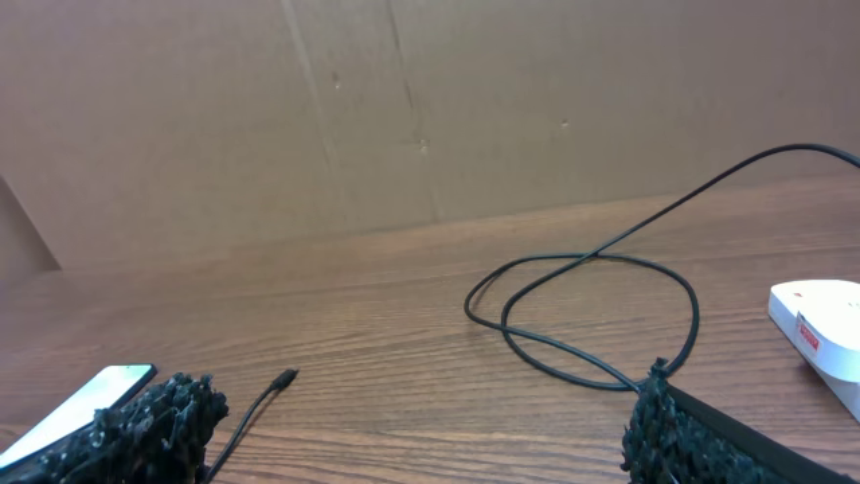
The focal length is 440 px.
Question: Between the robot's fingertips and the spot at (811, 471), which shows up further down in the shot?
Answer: the spot at (811, 471)

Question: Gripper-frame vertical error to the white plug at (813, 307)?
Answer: down 3.3in

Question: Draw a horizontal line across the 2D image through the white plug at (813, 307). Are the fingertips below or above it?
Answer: below

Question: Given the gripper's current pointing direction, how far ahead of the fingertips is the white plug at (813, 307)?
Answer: 6.6in

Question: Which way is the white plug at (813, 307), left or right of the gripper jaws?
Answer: right

